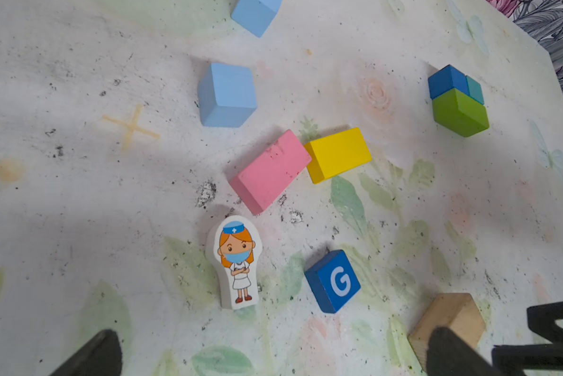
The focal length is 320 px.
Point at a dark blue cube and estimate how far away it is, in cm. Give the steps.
Position in the image: (333, 280)
Opposite edges: (313, 292), (353, 271)
Span in pixels = √((353 − 313)² + (292 − 271)²) = 45 px
Physical span ≈ 3.3 cm
Depth = focal length × physical span / span in pixels = 320 × 3.3 / 45 = 23.5 cm
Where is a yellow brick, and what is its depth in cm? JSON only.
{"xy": [340, 152], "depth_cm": 26.2}
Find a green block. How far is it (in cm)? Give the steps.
Position in the image: (459, 112)
Opposite edges: (434, 98), (487, 128)
Span in pixels = √((487 − 434)² + (128 − 98)²) = 61 px
Physical span ≈ 7.0 cm
Depth = focal length × physical span / span in pixels = 320 × 7.0 / 61 = 36.7 cm
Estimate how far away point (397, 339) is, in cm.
25.3
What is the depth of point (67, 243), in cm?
16.4
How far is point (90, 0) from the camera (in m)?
0.209
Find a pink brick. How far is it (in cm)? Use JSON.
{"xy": [260, 183], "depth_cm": 21.5}
